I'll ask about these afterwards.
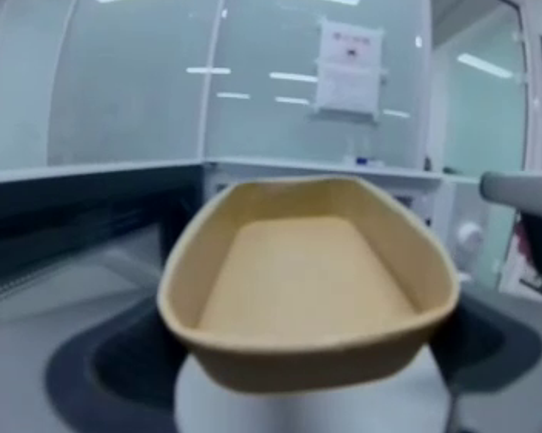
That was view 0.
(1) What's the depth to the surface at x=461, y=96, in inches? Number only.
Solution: 39.5
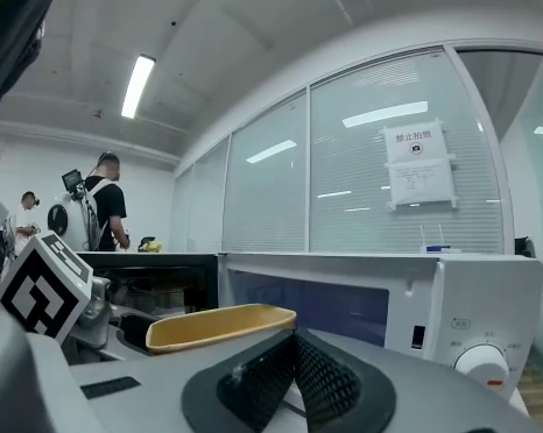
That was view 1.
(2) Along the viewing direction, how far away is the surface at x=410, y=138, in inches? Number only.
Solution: 29.0
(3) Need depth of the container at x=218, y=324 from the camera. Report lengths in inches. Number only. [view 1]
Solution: 8.6
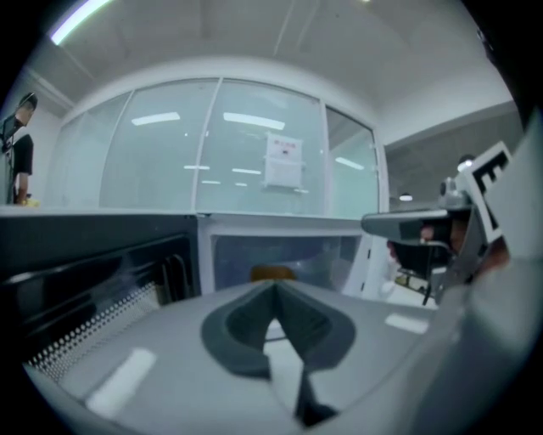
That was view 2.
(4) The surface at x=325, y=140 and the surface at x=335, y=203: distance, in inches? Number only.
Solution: 25.1
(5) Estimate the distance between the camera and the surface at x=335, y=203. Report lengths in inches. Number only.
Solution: 49.2
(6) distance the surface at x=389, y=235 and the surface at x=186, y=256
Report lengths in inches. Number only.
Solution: 8.8
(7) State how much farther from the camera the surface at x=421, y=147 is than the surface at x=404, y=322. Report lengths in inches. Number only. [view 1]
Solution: 23.1
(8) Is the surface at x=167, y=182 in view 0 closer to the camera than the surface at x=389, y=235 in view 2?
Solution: no
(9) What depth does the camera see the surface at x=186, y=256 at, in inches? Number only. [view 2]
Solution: 4.7
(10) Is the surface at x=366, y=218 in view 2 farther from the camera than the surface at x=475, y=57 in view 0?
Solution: no
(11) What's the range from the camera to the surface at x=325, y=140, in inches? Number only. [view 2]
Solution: 41.9
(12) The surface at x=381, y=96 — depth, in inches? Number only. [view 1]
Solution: 34.8
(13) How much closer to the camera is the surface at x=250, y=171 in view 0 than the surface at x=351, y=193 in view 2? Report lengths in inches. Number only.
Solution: 39.9
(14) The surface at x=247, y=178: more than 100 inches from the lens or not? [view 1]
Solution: no
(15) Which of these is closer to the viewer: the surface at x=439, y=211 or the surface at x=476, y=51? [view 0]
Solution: surface at x=439, y=211
